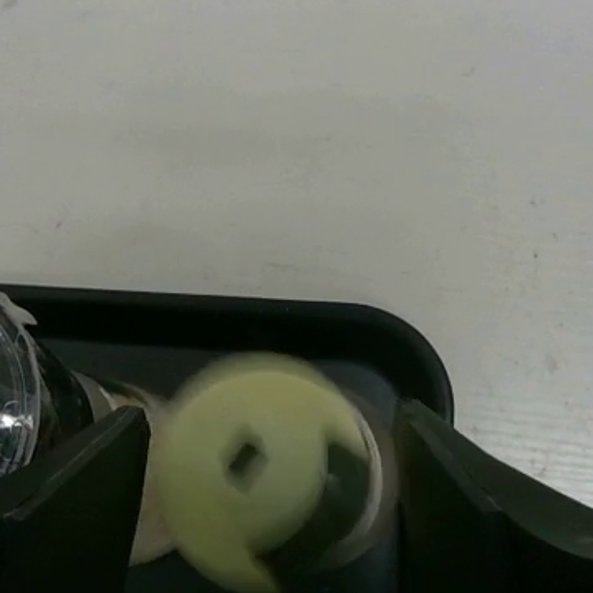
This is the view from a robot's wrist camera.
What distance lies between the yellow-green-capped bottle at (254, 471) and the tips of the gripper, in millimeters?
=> 16 mm
